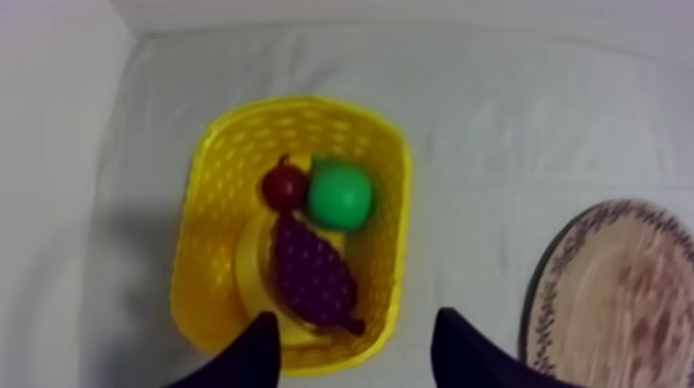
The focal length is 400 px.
Which is nearer to the camera, would you say: the surface at column 538, row 169 or the small red fruit? Write "skip" for anything that's not in the picture. I'd say the small red fruit.
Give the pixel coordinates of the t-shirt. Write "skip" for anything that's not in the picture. skip
